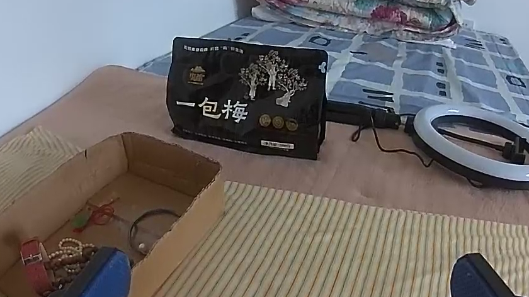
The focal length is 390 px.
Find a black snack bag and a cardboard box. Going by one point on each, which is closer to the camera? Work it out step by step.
Black snack bag: pixel (229, 94), depth ~ 55.1 cm
Cardboard box: pixel (135, 173), depth ~ 48.5 cm
Depths: 48.5 < 55.1
Closer: cardboard box
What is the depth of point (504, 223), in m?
0.424
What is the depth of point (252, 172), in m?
0.518
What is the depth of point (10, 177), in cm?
45.2
